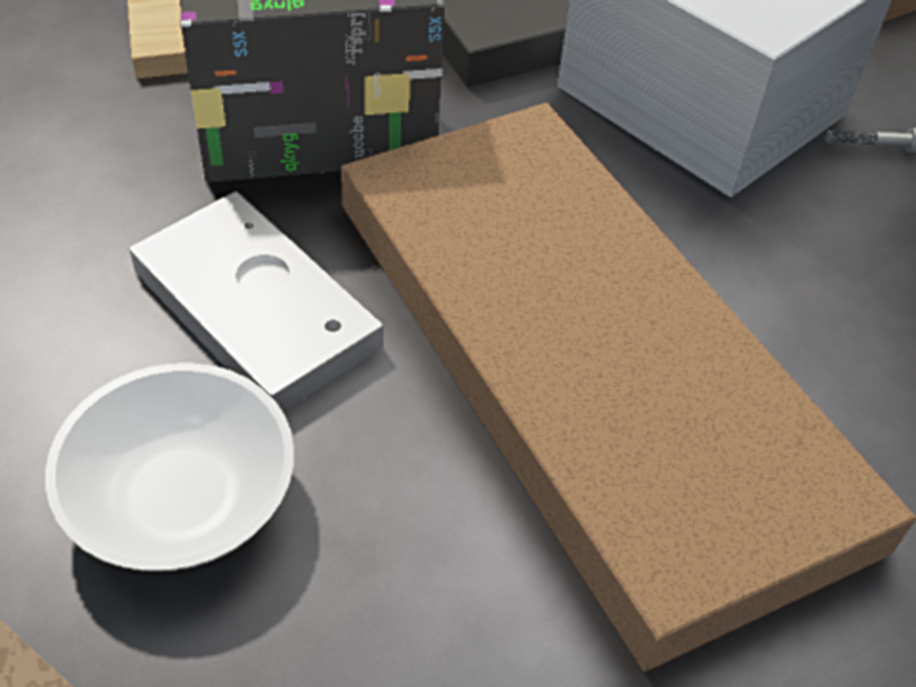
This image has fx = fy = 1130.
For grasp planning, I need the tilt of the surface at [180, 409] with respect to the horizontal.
47°.
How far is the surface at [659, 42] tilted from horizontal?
90°.
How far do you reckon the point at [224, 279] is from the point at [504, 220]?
11 centimetres.
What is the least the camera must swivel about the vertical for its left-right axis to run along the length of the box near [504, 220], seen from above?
62°.
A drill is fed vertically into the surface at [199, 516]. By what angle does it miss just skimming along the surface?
90°.
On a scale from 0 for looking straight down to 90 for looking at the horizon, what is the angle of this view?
40°.
